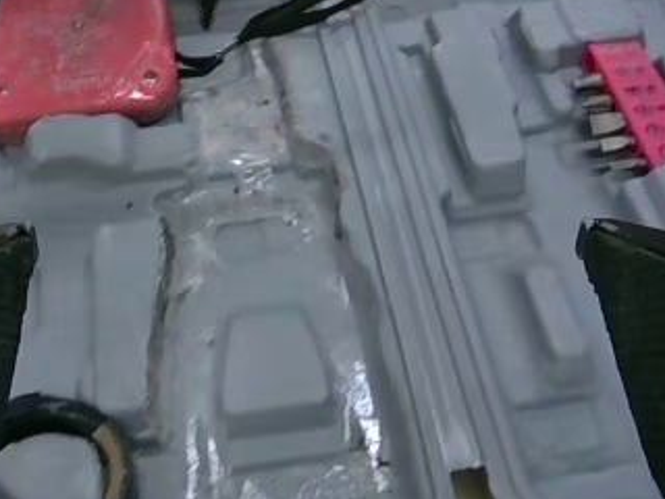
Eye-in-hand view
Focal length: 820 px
[request] Is the camera closer to the red tape measure @ 80,50 than to the surface at 522,402? True or false?
[reply] false
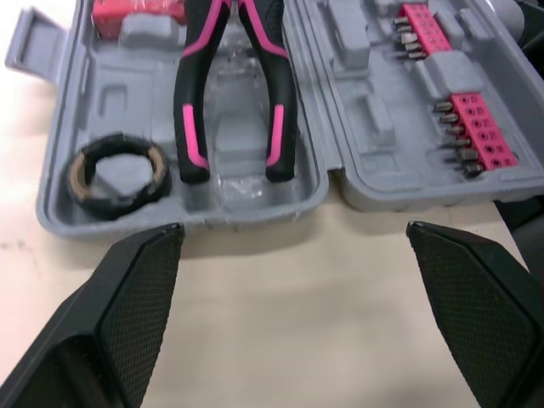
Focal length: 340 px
[request] Is the camera closer to the tape roll @ 116,172 than to the surface at 121,285? True or false?
[reply] false
